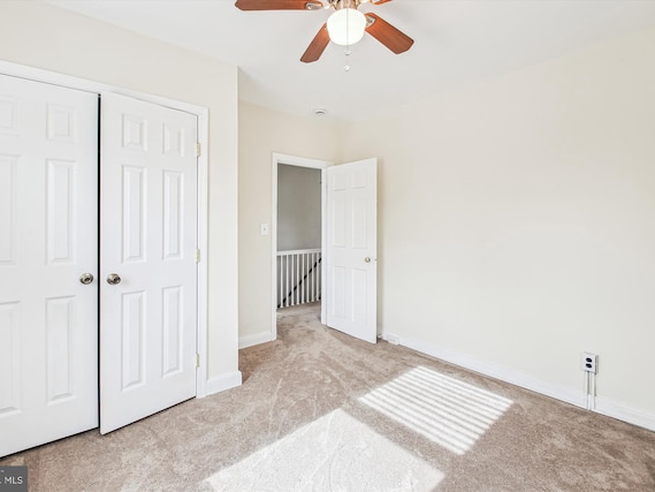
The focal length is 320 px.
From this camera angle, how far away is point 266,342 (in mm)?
3475

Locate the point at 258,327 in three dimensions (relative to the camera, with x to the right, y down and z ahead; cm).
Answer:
(-77, 90, 348)

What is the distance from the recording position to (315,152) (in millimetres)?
3897

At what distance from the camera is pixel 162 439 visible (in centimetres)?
186

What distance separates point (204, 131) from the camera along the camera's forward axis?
7.56 feet

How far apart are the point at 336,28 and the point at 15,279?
2121 millimetres

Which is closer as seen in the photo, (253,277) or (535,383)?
(535,383)

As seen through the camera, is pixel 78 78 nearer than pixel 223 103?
Yes

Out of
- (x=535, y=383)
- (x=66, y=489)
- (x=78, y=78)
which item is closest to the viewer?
(x=66, y=489)

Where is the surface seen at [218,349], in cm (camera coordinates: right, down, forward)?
(-85, 80, 243)

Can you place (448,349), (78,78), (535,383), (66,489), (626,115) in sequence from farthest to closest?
(448,349)
(535,383)
(626,115)
(78,78)
(66,489)

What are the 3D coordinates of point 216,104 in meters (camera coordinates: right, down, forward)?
(-0.85, -1.08, 2.39)

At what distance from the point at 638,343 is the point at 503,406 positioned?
0.94 m

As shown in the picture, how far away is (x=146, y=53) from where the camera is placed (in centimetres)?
209

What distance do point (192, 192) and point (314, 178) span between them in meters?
4.53

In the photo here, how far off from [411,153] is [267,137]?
1.56m

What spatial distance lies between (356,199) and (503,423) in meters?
2.45

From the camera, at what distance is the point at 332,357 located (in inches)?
122

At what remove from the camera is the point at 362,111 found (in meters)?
3.56

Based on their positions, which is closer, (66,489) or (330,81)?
(66,489)

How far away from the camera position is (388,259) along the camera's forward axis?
3629 millimetres

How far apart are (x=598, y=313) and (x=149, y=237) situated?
10.3ft

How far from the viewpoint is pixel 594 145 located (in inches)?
90.0
